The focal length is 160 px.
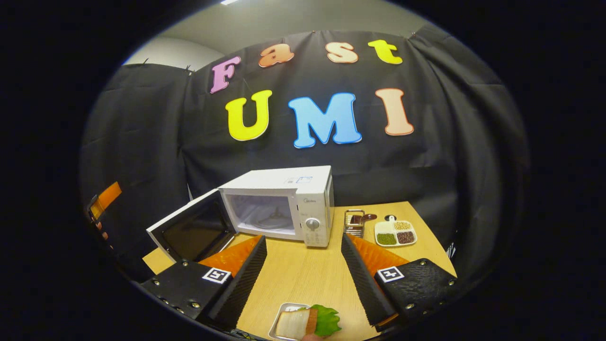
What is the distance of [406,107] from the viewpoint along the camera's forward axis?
1.957 feet

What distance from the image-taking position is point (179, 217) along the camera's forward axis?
0.296m

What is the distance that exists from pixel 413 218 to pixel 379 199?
23.1 cm

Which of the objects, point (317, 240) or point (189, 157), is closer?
point (317, 240)

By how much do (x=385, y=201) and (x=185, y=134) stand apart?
1.434 metres

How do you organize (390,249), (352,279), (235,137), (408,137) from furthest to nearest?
(235,137)
(408,137)
(390,249)
(352,279)

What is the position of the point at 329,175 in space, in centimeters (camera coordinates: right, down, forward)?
(10.3, 1.2, 61.6)

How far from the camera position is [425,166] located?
0.625 metres

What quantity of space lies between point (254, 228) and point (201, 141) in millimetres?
761

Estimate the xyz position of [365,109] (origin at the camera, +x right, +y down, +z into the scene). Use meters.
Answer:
(0.305, -0.367, 0.659)

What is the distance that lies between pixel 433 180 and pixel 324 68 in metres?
0.918

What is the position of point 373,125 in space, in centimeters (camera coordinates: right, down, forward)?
(34.5, -27.3, 66.7)

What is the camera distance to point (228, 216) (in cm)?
52.3

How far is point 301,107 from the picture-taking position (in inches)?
28.28

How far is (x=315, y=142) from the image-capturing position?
74.9cm

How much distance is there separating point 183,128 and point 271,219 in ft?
3.371

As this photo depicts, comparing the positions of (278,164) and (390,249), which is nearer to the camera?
(390,249)

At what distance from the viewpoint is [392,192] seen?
70.8 cm

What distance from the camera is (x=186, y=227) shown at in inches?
12.34

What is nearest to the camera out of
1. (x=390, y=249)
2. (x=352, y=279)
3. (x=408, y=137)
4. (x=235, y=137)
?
(x=352, y=279)

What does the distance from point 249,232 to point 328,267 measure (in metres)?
0.350

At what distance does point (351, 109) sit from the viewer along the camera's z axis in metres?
0.674
